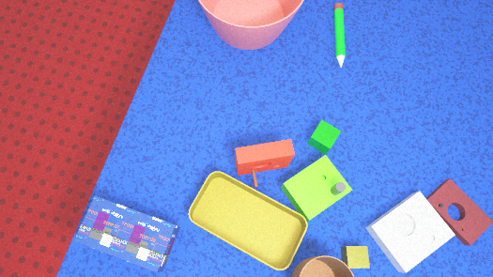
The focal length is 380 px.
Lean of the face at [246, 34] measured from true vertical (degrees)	13°
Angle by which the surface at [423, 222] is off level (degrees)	0°
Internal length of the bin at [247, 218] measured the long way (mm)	173 millimeters
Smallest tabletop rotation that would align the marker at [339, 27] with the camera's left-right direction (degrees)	88°
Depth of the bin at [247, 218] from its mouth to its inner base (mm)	39 millimeters
